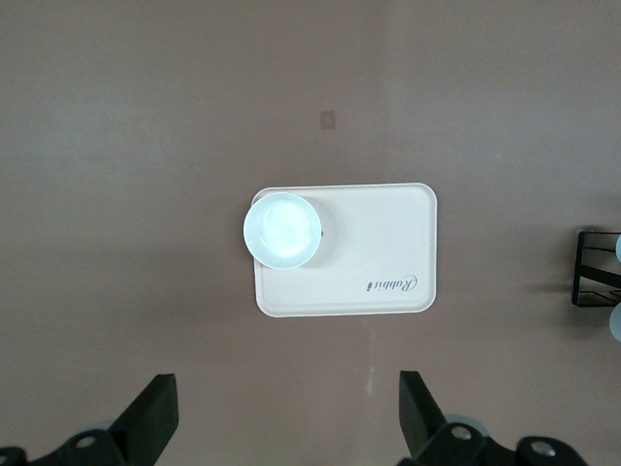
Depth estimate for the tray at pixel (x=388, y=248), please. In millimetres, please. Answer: 634
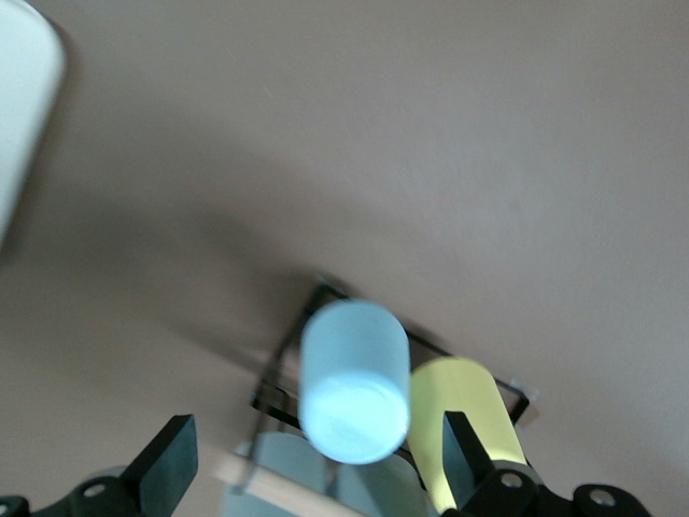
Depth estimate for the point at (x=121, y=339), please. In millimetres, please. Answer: 374
